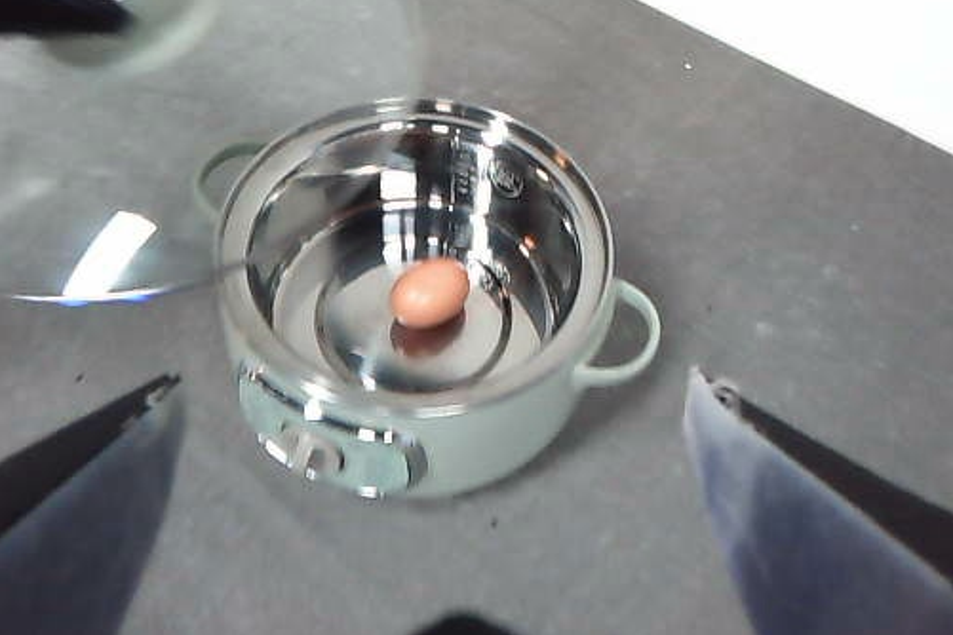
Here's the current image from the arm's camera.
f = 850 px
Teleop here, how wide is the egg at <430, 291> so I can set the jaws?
5.1 centimeters
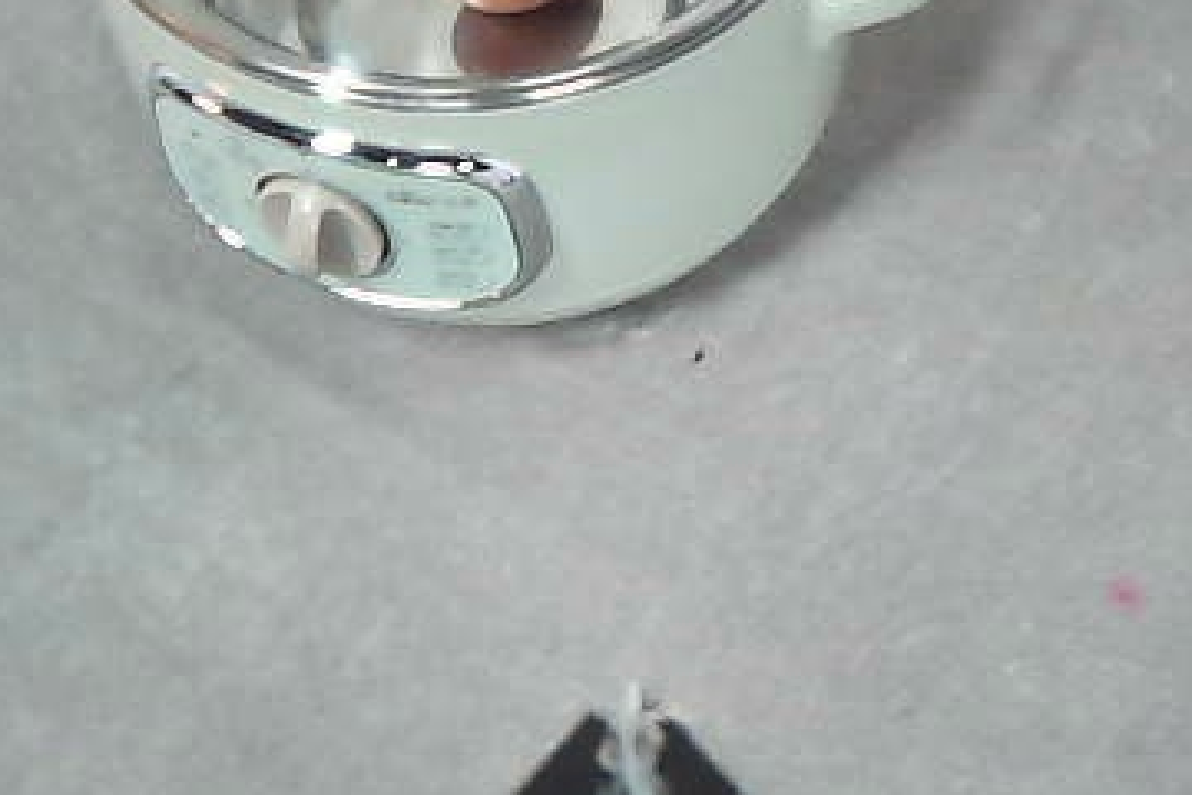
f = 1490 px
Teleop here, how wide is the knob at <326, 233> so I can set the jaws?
3.6 centimeters
